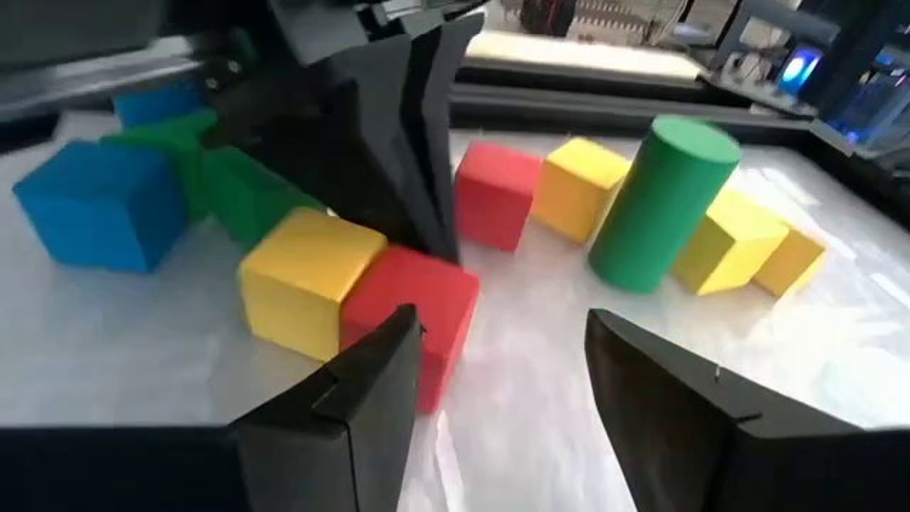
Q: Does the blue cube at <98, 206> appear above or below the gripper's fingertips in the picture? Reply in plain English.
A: The blue cube at <98, 206> appears above the gripper's fingertips in the picture.
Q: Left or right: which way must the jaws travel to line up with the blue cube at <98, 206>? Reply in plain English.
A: Relative to the end effector, the blue cube at <98, 206> falls on the left.
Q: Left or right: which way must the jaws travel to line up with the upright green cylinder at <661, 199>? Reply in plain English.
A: Relative to the end effector, the upright green cylinder at <661, 199> falls on the right.
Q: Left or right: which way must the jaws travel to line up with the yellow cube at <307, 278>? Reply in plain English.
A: Relative to the end effector, the yellow cube at <307, 278> falls on the left.
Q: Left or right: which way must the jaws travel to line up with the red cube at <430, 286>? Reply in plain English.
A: Relative to the end effector, the red cube at <430, 286> falls on the left.
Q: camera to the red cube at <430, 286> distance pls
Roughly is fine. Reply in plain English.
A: The distance between the lens and the red cube at <430, 286> is 5 inches.
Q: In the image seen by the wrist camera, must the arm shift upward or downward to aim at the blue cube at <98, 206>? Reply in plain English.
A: In the wrist camera frame, the gripper points at the blue cube at <98, 206> by going up.
